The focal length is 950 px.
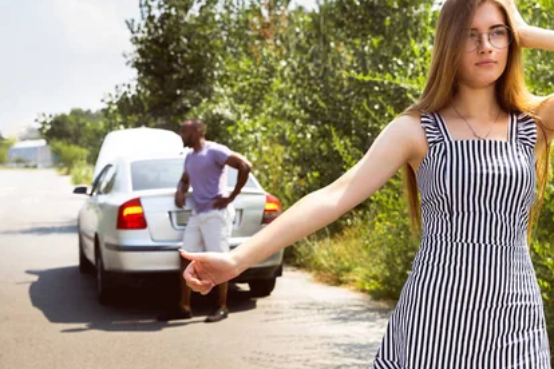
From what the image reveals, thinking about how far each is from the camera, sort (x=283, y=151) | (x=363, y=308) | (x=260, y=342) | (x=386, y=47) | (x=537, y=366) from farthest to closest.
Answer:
(x=283, y=151) → (x=386, y=47) → (x=363, y=308) → (x=260, y=342) → (x=537, y=366)

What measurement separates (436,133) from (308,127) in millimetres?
11847

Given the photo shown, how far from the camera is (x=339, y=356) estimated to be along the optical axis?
7383mm

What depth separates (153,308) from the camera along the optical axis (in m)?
9.96

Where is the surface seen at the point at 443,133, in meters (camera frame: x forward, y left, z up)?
(2.76, -0.48, 0.15)

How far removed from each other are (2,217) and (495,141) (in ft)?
78.6

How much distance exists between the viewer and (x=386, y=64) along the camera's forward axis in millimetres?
13154

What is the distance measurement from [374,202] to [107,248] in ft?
11.9

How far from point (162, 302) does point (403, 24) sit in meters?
5.46

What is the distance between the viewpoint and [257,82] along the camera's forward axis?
740 inches

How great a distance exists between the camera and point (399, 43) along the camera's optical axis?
518 inches

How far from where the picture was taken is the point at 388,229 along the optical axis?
9675 mm

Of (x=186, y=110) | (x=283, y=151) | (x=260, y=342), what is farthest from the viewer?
(x=186, y=110)

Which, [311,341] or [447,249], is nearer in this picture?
[447,249]

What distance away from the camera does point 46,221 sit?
2404cm

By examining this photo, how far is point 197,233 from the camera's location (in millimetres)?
9291

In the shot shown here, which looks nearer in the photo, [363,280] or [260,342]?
[260,342]

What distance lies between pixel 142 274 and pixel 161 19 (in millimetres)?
11854

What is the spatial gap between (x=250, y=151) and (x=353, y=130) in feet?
13.0

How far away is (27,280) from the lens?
1230 centimetres

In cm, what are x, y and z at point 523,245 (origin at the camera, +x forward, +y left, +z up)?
(276, -72, -18)

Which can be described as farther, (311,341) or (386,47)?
(386,47)

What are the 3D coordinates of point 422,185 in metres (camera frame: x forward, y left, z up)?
(2.77, -0.42, 0.00)
